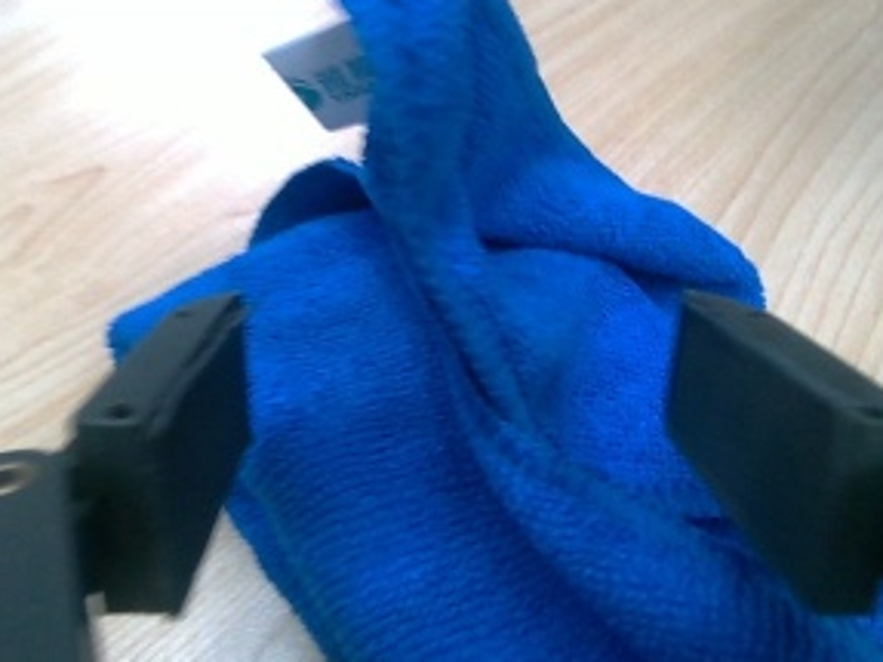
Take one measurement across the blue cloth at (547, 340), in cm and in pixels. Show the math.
Physical size ~ 12.1 cm
Opposite edges: (251, 544), (710, 228)
Size in pixels = sqrt((710 - 251)**2 + (544 - 228)**2) = 557 px
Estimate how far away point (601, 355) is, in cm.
13.8
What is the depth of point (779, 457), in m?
0.07
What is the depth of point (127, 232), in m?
0.20
